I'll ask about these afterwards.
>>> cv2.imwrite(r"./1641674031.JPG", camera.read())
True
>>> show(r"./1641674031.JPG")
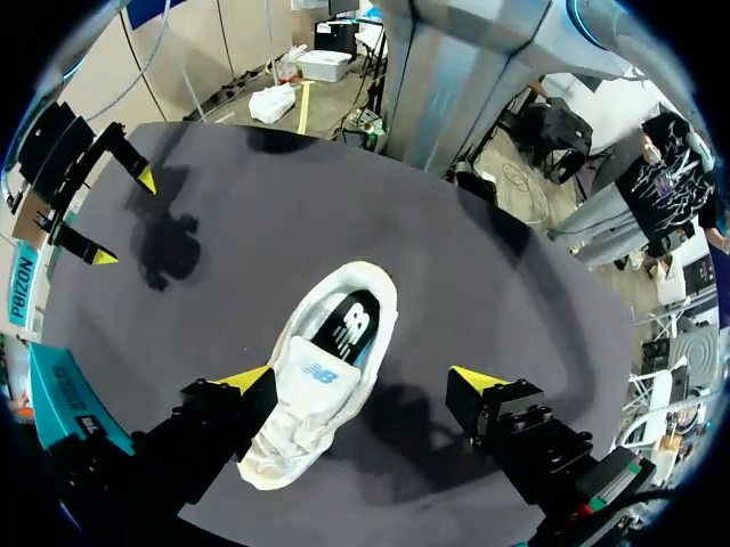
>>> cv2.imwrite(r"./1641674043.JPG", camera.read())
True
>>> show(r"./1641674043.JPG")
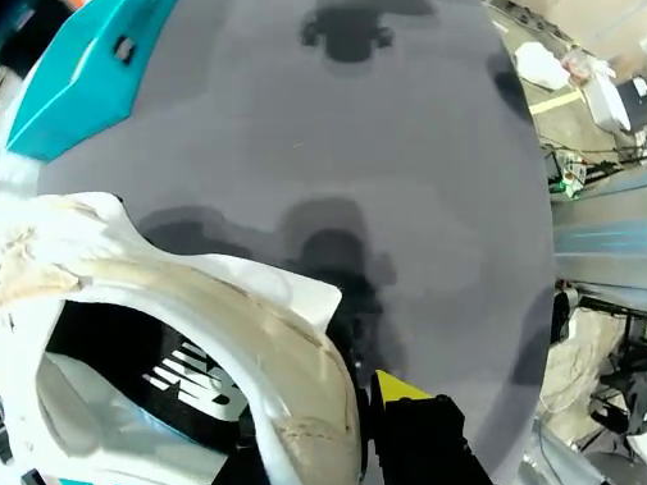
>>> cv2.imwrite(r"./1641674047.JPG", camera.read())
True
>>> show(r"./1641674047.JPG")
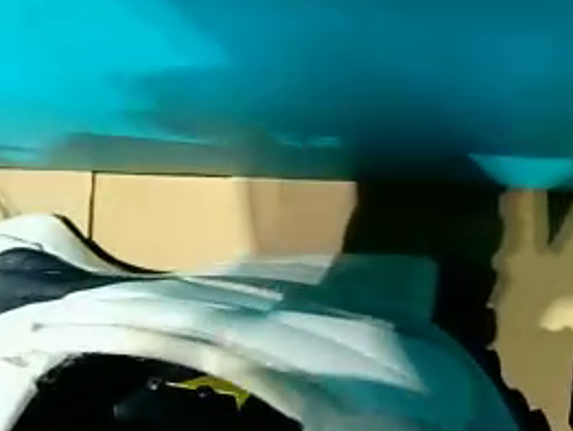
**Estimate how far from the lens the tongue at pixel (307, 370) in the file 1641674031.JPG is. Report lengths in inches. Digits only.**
7.0

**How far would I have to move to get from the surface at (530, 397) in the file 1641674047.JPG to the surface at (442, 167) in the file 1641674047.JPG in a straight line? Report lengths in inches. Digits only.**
3.4

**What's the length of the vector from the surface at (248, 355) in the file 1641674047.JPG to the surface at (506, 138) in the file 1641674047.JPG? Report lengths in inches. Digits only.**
2.7

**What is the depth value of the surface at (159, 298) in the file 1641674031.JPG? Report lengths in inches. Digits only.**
10.8

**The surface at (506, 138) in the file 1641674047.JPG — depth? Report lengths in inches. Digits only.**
3.6

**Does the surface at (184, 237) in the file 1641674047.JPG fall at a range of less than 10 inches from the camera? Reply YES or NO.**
YES.

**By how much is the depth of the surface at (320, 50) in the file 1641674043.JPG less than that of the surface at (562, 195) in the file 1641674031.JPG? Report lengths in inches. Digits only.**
46.4

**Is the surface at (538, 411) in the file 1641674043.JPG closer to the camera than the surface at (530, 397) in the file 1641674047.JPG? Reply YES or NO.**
NO.

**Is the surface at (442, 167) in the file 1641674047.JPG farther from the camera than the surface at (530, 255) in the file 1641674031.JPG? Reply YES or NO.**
NO.

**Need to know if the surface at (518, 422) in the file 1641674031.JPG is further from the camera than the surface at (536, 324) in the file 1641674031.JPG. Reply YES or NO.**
NO.

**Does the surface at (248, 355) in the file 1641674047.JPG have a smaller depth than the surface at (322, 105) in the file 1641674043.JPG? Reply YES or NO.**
YES.

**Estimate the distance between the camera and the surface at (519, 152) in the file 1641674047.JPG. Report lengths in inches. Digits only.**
3.9

